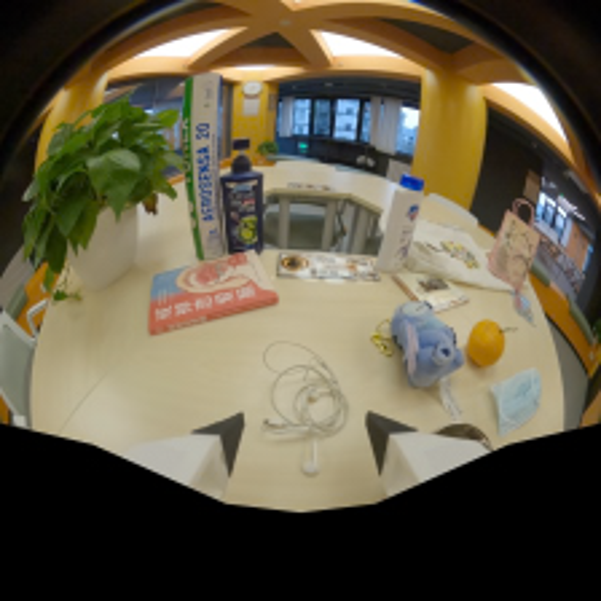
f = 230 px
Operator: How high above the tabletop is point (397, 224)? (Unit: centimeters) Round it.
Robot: Its height is 11 centimeters.
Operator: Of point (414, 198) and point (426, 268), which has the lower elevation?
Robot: It's point (426, 268).
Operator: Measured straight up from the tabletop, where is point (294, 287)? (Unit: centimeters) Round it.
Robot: Its height is 0 centimeters.
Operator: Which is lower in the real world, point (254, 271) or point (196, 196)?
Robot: It's point (254, 271).
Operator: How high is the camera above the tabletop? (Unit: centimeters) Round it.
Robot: It's 25 centimeters up.
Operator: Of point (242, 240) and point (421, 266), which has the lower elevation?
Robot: It's point (421, 266).
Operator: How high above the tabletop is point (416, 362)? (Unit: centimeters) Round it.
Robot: Its height is 5 centimeters.
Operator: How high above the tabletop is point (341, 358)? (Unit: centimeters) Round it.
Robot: It's 0 centimeters up.
